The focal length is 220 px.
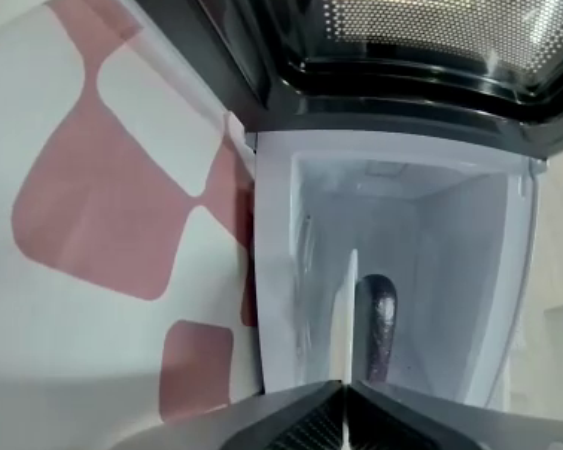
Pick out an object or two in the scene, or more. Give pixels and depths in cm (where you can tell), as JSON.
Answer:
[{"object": "eggplant", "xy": [379, 324], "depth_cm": 14.8}, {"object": "plate", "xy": [350, 309]}]

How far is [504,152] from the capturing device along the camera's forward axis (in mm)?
117

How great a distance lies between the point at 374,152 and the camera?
0.160 metres

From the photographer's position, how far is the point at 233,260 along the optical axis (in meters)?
0.189

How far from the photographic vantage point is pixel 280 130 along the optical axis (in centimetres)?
16.5

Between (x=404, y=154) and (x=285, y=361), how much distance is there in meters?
0.204

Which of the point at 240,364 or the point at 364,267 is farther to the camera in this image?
the point at 364,267

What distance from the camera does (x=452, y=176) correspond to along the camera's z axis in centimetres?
20.8

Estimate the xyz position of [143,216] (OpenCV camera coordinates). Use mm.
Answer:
(-66, -6, 108)

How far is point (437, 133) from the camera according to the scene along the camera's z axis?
0.422 feet

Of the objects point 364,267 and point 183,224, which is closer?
point 183,224

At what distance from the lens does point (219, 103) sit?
0.536 feet

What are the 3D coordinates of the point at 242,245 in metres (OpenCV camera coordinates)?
(-0.035, 0.017, 0.205)

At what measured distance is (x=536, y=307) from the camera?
1025mm

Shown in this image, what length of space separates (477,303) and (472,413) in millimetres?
161

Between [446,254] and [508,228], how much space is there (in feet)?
0.434

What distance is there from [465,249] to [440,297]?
3.89 inches

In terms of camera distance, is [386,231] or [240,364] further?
[386,231]
